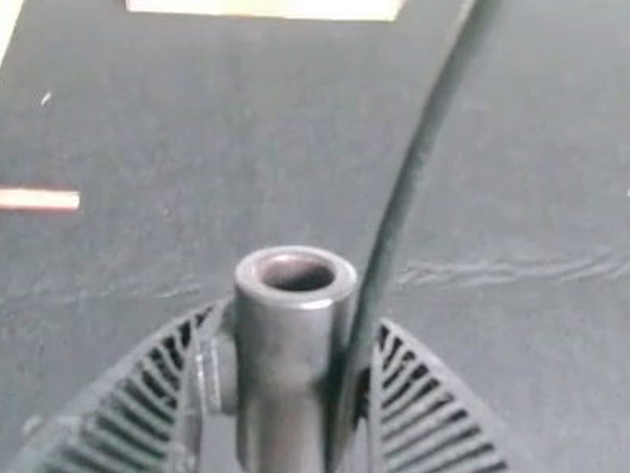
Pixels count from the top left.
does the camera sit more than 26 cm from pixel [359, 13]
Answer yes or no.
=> yes
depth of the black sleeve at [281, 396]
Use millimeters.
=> 117 mm
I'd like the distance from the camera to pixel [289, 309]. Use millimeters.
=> 109 mm
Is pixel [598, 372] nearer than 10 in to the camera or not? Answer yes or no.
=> no
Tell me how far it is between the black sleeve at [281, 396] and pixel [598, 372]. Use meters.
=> 0.336 m
